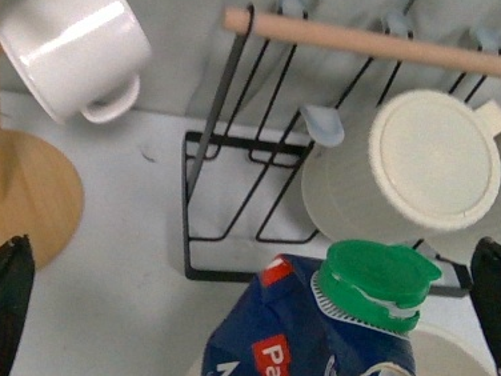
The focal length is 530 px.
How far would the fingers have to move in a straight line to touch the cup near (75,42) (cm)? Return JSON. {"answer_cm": 19.6}
